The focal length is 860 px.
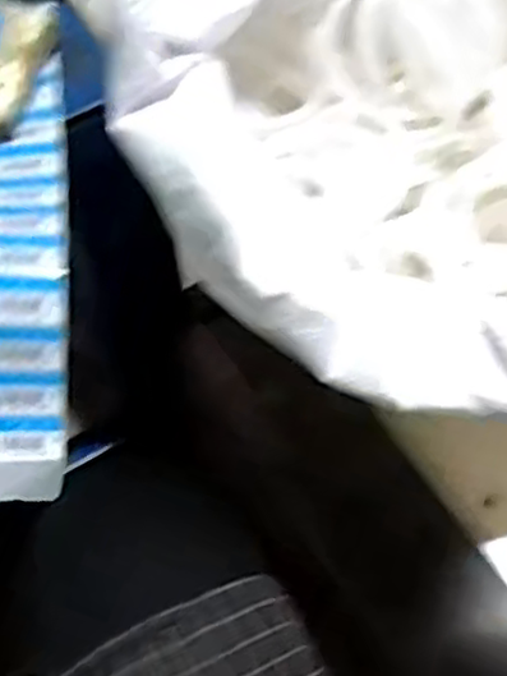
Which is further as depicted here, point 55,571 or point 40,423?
point 55,571

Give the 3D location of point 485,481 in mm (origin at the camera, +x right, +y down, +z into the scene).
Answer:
(139, 85, 498)

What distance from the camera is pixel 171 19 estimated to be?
38.0 centimetres

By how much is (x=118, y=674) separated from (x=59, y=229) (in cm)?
24.8

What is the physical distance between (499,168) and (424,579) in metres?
0.676

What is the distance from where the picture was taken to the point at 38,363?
48.7 cm

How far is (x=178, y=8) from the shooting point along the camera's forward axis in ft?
1.258

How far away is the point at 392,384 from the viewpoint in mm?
363

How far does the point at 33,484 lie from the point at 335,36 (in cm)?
29.3

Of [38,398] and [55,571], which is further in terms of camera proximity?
[55,571]

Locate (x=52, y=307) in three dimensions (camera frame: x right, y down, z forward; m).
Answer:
(-0.109, -0.015, 0.483)

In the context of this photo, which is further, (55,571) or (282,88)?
(55,571)

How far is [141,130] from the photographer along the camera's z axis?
1.239ft

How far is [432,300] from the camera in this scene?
1.227 ft

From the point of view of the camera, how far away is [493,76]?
42.5 cm

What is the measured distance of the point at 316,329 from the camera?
1.212 ft

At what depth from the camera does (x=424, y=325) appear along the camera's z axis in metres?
0.368

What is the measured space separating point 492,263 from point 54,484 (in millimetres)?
281

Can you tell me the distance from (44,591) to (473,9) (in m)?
0.745

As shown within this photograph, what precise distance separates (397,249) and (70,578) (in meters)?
0.675

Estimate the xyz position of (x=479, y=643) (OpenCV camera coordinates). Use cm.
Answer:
(26.1, 35.2, 93.8)
